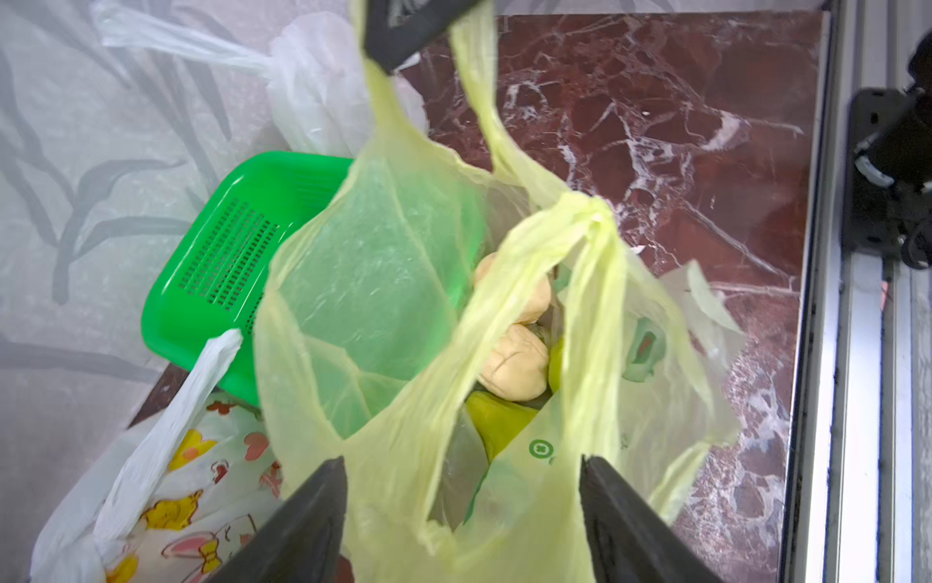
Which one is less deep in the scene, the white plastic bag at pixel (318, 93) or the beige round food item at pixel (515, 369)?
Between the white plastic bag at pixel (318, 93) and the beige round food item at pixel (515, 369), the one that comes first in depth is the beige round food item.

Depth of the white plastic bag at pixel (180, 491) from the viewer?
The white plastic bag at pixel (180, 491) lies at roughly 28 centimeters from the camera.

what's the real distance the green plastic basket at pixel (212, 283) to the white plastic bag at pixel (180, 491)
Taking depth into account, the green plastic basket at pixel (212, 283) and the white plastic bag at pixel (180, 491) are 25 centimeters apart.

